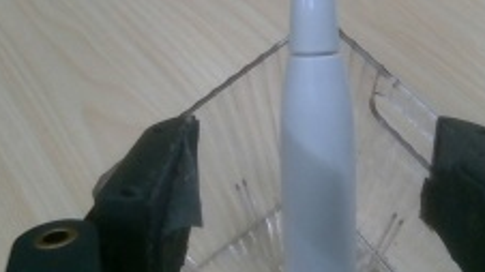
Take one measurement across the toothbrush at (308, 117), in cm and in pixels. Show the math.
True size ≈ 2.1 cm
Edges: (282, 117), (353, 117)
Size in the image = 353 − 282 = 71 px
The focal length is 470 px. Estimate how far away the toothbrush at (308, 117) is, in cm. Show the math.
Depth = focal length × true size / size in the image = 470 × 2.1 / 71 = 13.9 cm
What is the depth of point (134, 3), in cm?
31.9
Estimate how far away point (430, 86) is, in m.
0.269
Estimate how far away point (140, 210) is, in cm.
6.9
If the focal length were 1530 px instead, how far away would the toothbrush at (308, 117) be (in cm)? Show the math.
Depth = focal length × true size / size in the image = 1530 × 2.1 / 71 = 45.3 cm
